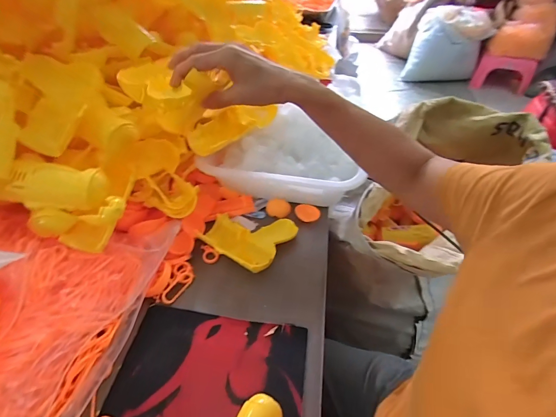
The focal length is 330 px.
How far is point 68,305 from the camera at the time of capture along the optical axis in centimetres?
40.5

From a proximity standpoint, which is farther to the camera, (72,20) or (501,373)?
(72,20)

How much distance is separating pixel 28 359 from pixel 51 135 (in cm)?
27.2

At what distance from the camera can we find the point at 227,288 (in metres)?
0.501

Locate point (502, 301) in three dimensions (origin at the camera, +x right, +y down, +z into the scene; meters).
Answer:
(0.168, 0.070, 0.245)

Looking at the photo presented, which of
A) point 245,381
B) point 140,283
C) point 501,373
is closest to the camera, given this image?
point 501,373

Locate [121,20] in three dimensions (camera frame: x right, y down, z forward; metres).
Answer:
(-0.257, -0.310, 0.537)

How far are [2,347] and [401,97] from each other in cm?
272.9

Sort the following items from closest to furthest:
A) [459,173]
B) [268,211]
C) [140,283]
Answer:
[459,173] < [140,283] < [268,211]

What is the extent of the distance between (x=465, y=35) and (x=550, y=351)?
271.5 cm

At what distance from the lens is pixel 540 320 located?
211 millimetres

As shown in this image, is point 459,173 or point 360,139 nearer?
point 459,173

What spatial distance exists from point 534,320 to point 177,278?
0.423 meters

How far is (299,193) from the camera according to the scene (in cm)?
57.0

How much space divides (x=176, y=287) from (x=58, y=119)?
0.281 meters

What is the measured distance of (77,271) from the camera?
0.420 meters

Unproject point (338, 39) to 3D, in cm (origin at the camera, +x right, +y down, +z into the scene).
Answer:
(34.2, -95.0, 183.5)

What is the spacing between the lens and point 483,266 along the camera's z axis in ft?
0.916

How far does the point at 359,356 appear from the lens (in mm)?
603

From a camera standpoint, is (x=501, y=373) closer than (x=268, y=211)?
Yes

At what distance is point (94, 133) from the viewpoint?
45.0 cm

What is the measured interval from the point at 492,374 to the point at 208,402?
0.304m

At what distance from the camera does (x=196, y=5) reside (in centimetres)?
58.4
